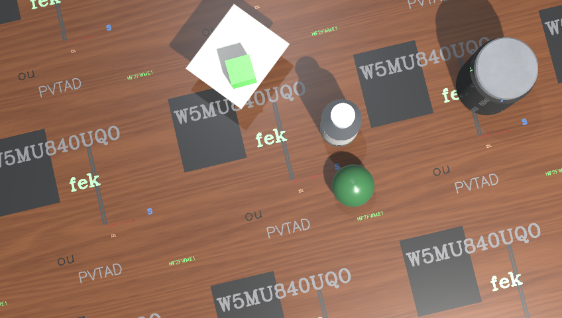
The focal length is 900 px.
* **the jar at (497, 75) z-depth:** 110.2 cm.
* **Distance (the block at (240, 71), the bottle at (340, 122)):** 14.5 cm.
* **the spot at (474, 57) depth value:** 112.3 cm.
* **the ball at (352, 185) distance to camera:** 116.9 cm.
* **the block at (240, 71) z distance from camera:** 114.0 cm.
* **viewer distance to the bottle at (340, 122):** 110.6 cm.
* **sensor-to-spot at (492, 70) distance:** 110.2 cm.
